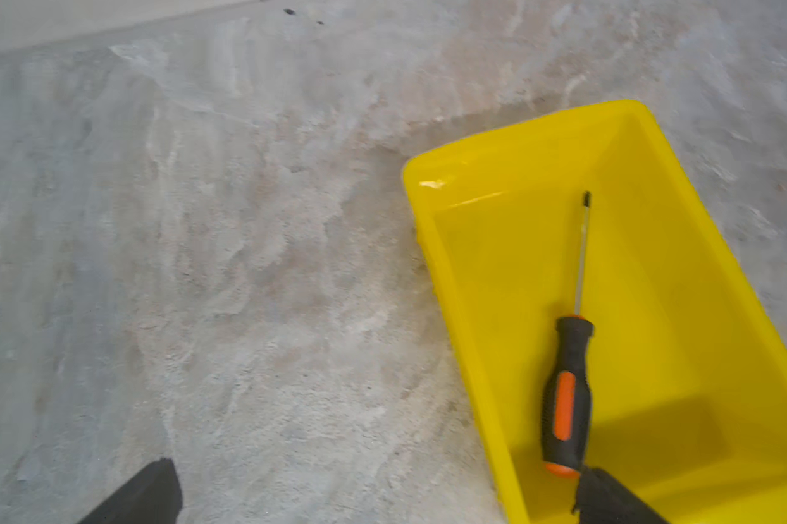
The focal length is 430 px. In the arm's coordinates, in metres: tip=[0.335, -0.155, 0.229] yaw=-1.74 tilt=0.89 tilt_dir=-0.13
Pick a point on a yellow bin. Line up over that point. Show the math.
Yellow bin: at (723, 258)
Going straight down, the gripper lands at: (400, 443)
Error right in the image ≈ 0.207 m
Error up in the image ≈ 0.097 m
Image right, in the arm's axes = (cos(yaw), sin(yaw)) = (cos(-1.74), sin(-1.74)) = (-0.168, -0.986)
Image up, in the arm's axes = (-sin(yaw), cos(yaw)) = (0.986, -0.168)
Move = error right × image right + error up × image up = 0.207 × (-0.168, -0.986) + 0.097 × (0.986, -0.168) = (0.061, -0.220) m
New position = tip + move = (0.335, -0.155) + (0.061, -0.220) = (0.396, -0.375) m
Length of the move = √(0.061² + (-0.220)²) = 0.228 m
Lined up to begin with (within 0.02 m)? 0.228 ≥ 0.02, so no
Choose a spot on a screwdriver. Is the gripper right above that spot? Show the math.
Screwdriver: at (569, 395)
Going straight down, the gripper lands at: (400, 443)
Error right in the image ≈ 0.111 m
Error up in the image ≈ 0.026 m
Image right, in the arm's axes = (cos(yaw), sin(yaw)) = (cos(-1.74), sin(-1.74)) = (-0.168, -0.986)
Image up, in the arm's axes = (-sin(yaw), cos(yaw)) = (0.986, -0.168)
Move = error right × image right + error up × image up = 0.111 × (-0.168, -0.986) + 0.026 × (0.986, -0.168) = (0.007, -0.114) m
New position = tip + move = (0.335, -0.155) + (0.007, -0.114) = (0.342, -0.269) m
Length of the move = √(0.007² + (-0.114)²) = 0.114 m
Lined up (within 0.02 m)? 0.114 ≥ 0.02, so no
